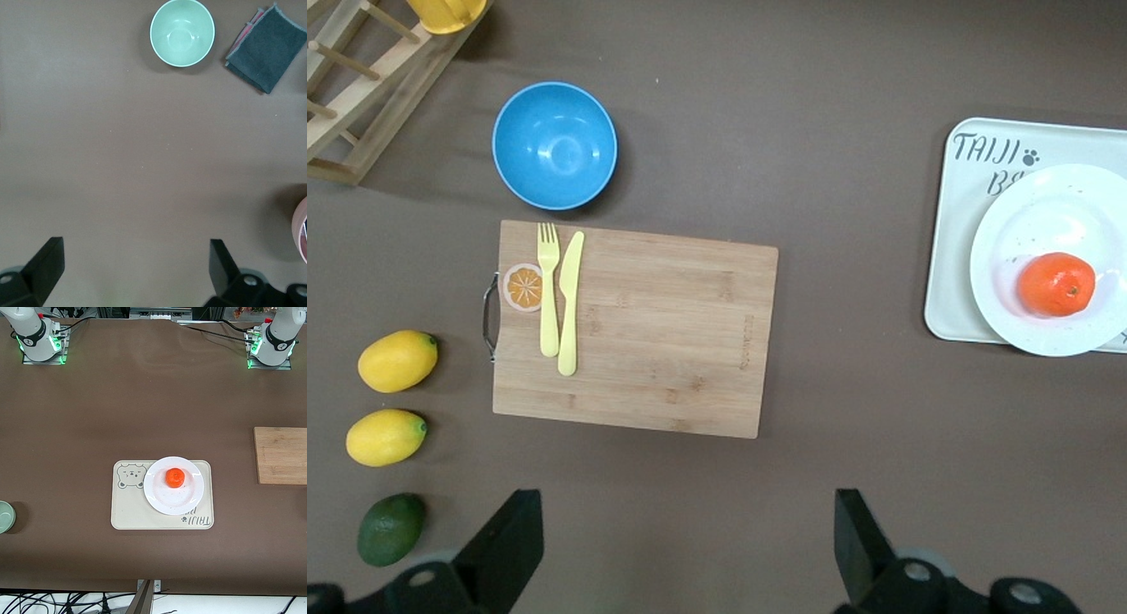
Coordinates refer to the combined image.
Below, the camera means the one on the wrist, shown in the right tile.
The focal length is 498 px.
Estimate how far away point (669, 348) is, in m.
0.602
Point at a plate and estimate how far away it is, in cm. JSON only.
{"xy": [1045, 332], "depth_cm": 61.4}
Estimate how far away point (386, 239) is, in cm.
59.6
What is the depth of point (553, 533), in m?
0.642
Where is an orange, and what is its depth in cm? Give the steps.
Pixel: (1059, 284)
Opposite edges: (1055, 252), (1055, 315)
Span in the image = 315 - 252 = 63 px
Real span ~ 7.3 cm
Distance from the camera = focal length * real span / span in the image = 498 * 7.3 / 63 = 57.7 cm
